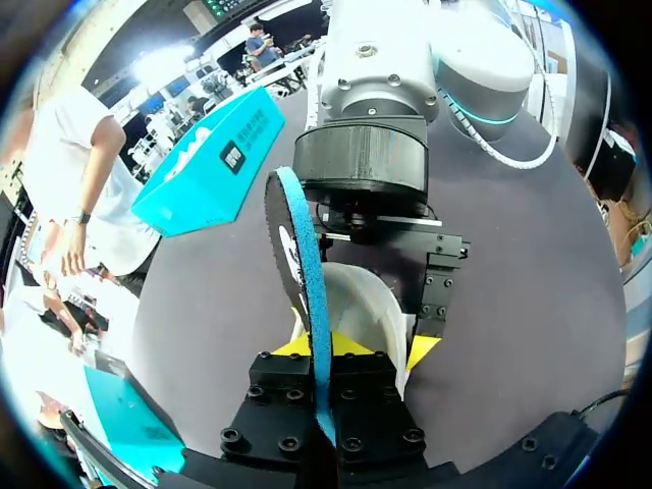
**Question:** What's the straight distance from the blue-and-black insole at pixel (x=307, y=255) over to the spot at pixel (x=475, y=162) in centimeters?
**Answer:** 30.7 cm.

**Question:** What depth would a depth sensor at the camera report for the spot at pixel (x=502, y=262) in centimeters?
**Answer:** 16.8 cm.

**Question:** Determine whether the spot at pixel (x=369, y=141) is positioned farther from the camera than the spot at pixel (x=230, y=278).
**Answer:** No.

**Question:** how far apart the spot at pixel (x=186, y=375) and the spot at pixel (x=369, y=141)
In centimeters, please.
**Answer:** 36.8 cm.

